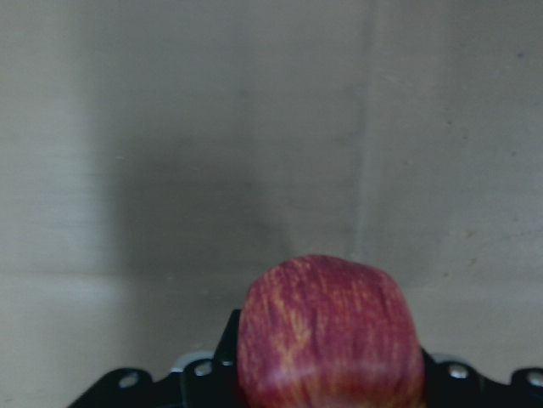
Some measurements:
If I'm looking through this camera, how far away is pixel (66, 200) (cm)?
19.3 cm.

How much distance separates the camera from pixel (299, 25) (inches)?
6.5 in.

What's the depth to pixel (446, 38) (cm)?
16.4 cm.

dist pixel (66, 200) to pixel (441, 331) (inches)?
7.9 in.

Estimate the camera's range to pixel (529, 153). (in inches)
7.0 in.

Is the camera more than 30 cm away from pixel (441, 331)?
No.

